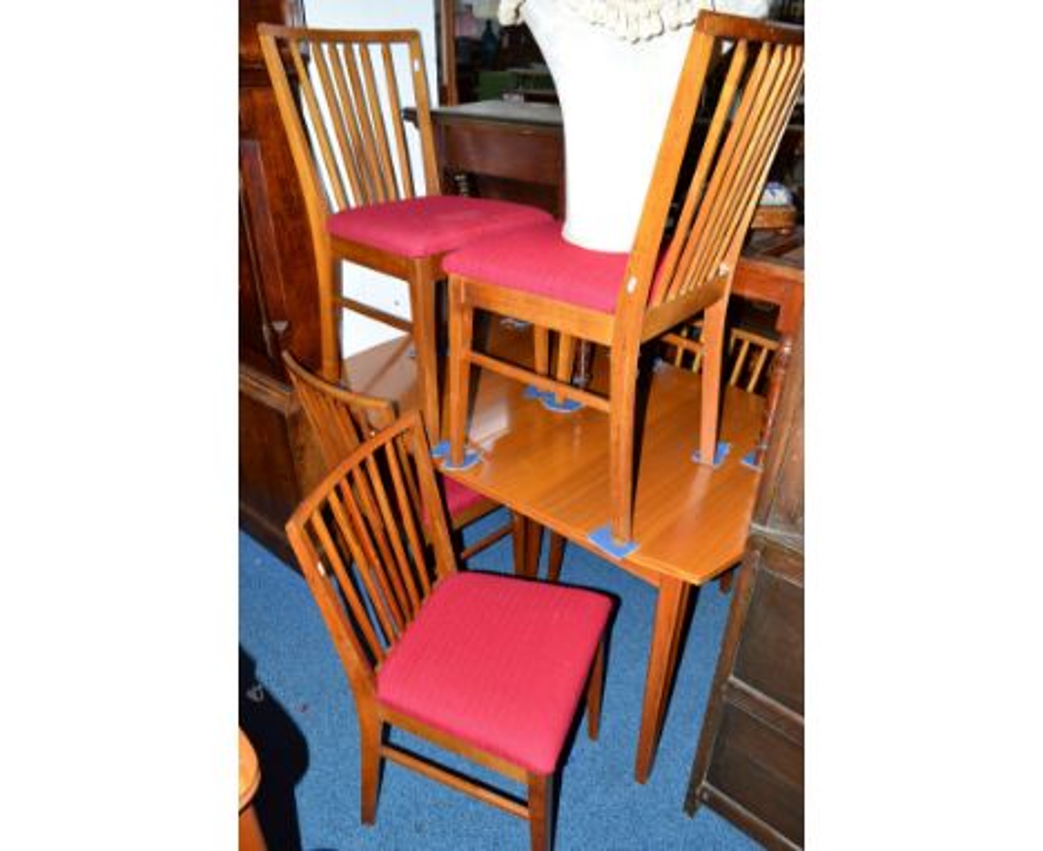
Q: Any idea how wide the red upholstered seat cushion at x=498, y=664 is?
A: 0.57m
B: 0.39m
A: B
Q: I need to know which is larger in reality, the wooden dining chair at x=654, y=257 or the chair backrest at x=723, y=168.
A: the chair backrest
B: the wooden dining chair
A: B
Q: Looking at this picture, how long is the vertical chair slat at x=700, y=179?
A: 2.08m
B: 0.45m
C: 0.96m
A: B
Q: What's the depth of the teak dining table in this frame?
A: 3.47m
B: 1.71m
C: 14.31m
D: 7.05m
A: B
